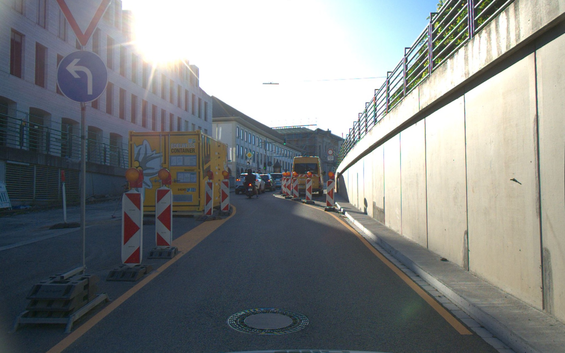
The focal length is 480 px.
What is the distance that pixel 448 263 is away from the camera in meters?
7.39

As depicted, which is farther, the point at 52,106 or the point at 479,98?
the point at 52,106

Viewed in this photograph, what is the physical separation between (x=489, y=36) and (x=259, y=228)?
8529 millimetres

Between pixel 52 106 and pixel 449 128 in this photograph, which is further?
pixel 52 106

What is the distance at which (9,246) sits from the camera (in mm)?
9763

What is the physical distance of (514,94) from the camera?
5555mm

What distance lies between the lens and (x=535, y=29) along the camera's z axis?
193 inches

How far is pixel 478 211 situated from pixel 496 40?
2222 millimetres

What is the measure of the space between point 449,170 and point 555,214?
304 centimetres

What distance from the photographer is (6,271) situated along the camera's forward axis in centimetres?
720

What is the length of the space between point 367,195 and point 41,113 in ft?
80.1

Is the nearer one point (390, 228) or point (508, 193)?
point (508, 193)

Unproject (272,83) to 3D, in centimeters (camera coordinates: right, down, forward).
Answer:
(-147, -853, 4702)

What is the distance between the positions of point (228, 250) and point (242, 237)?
1850 millimetres

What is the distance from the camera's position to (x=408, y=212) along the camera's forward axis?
410 inches

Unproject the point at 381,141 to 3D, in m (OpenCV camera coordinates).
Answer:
(2.68, -0.86, 13.43)

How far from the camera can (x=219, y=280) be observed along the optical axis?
6826 millimetres

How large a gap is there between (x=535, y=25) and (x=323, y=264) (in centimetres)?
472

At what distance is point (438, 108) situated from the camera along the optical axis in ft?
27.2

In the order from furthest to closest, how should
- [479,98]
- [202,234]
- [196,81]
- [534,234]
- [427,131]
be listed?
1. [196,81]
2. [202,234]
3. [427,131]
4. [479,98]
5. [534,234]

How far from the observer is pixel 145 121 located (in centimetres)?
4785

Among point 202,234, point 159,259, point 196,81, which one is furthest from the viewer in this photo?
point 196,81

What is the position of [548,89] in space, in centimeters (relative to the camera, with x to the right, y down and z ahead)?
(266, -81, 483)
